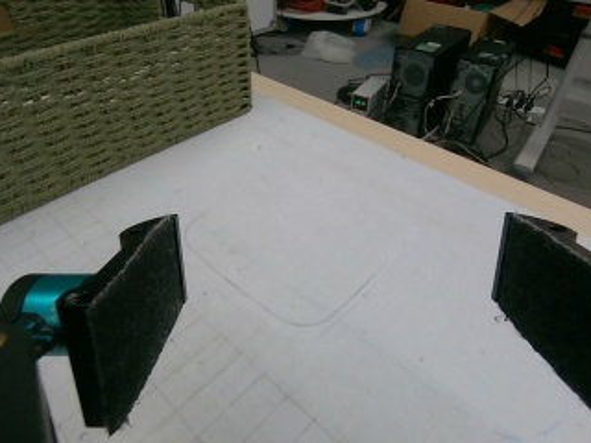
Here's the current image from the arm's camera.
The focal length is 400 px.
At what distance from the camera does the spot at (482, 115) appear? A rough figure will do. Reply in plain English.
The camera is 1.6 m from the spot at (482, 115).
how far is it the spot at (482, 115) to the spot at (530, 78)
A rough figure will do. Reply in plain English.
About 0.9 m.
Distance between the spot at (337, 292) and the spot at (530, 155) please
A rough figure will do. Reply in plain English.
1.5 m or so.
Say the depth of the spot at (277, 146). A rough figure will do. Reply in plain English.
Looks like 0.4 m.
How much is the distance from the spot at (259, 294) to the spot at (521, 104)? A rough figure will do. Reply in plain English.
About 2.1 m apart.
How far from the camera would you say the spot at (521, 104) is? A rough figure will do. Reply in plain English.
It's 1.9 m away.
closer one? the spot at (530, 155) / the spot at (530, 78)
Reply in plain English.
The spot at (530, 155) is nearer.
